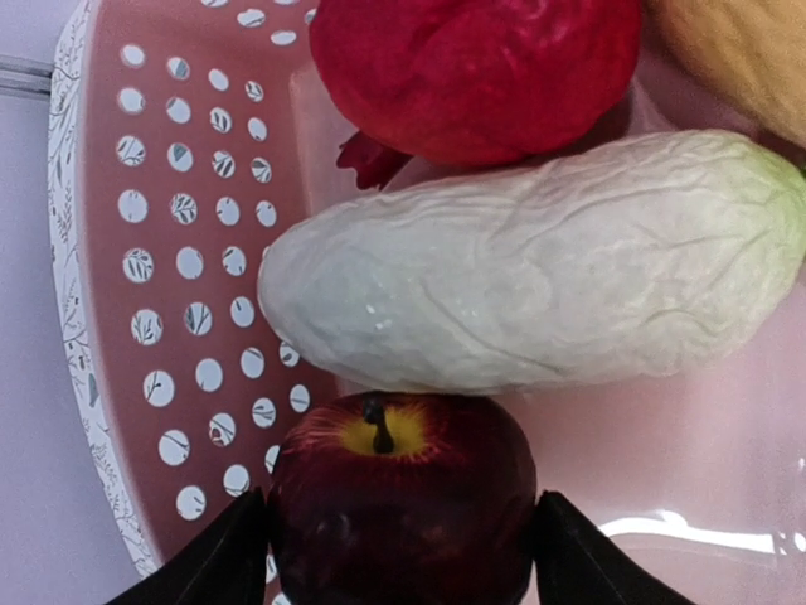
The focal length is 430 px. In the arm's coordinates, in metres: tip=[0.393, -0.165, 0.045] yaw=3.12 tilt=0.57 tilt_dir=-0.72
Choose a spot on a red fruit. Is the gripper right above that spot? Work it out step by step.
Red fruit: pixel (474, 64)
Spot straight below the gripper: (400, 514)
Error right in the picture ≈ 0.021 m
Error up in the picture ≈ 0.093 m
Picture right, in the arm's axes = (cos(yaw), sin(yaw)) = (cos(3.12), sin(3.12)) = (-1.000, 0.022)
Picture up, in the arm's axes = (-sin(yaw), cos(yaw)) = (-0.022, -1.000)
Move = error right × picture right + error up × picture up = 0.021 × (-1.000, 0.022) + 0.093 × (-0.022, -1.000) = (-0.023, -0.093) m
Goal = tip + move = (0.393, -0.165) + (-0.023, -0.093) = (0.370, -0.258) m
Distance to move = √((-0.023)² + (-0.093)²) = 0.096 m
Lined up (within 0.02 m)? 0.096 ≥ 0.02, so no
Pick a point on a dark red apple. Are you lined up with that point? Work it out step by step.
Dark red apple: pixel (399, 493)
Spot straight below the gripper: (400, 514)
Error right in the picture ≈ 0.009 m
Error up in the picture ≈ 0.018 m
Picture right, in the arm's axes = (cos(yaw), sin(yaw)) = (cos(3.12), sin(3.12)) = (-1.000, 0.022)
Picture up, in the arm's axes = (-sin(yaw), cos(yaw)) = (-0.022, -1.000)
Move = error right × picture right + error up × picture up = 0.009 × (-1.000, 0.022) + 0.018 × (-0.022, -1.000) = (-0.009, -0.018) m
Goal = tip + move = (0.393, -0.165) + (-0.009, -0.018) = (0.384, -0.183) m
Distance to move = √((-0.009)² + (-0.018)²) = 0.02012 m
Lined up (within 0.02 m)? 0.02012 ≥ 0.02, so no
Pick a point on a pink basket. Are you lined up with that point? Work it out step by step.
Pink basket: pixel (176, 253)
Spot straight below the gripper: (400, 514)
Error right in the picture ≈ -0.053 m
Error up in the picture ≈ 0.062 m
Picture right, in the arm's axes = (cos(yaw), sin(yaw)) = (cos(3.12), sin(3.12)) = (-1.000, 0.022)
Picture up, in the arm's axes = (-sin(yaw), cos(yaw)) = (-0.022, -1.000)
Move = error right × picture right + error up × picture up = -0.053 × (-1.000, 0.022) + 0.062 × (-0.022, -1.000) = (0.052, -0.063) m
Goal = tip + move = (0.393, -0.165) + (0.052, -0.063) = (0.445, -0.228) m
Distance to move = √(0.052² + (-0.063)²) = 0.082 m
Lined up (within 0.02 m)? 0.082 ≥ 0.02, so no
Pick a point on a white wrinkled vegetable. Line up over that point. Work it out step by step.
White wrinkled vegetable: pixel (529, 277)
Spot straight below the gripper: (400, 514)
Error right in the picture ≈ 0.028 m
Error up in the picture ≈ 0.058 m
Picture right, in the arm's axes = (cos(yaw), sin(yaw)) = (cos(3.12), sin(3.12)) = (-1.000, 0.022)
Picture up, in the arm's axes = (-sin(yaw), cos(yaw)) = (-0.022, -1.000)
Move = error right × picture right + error up × picture up = 0.028 × (-1.000, 0.022) + 0.058 × (-0.022, -1.000) = (-0.029, -0.057) m
Goal = tip + move = (0.393, -0.165) + (-0.029, -0.057) = (0.364, -0.222) m
Distance to move = √((-0.029)² + (-0.057)²) = 0.064 m
Lined up before moving (within 0.02 m)? 0.064 ≥ 0.02, so no
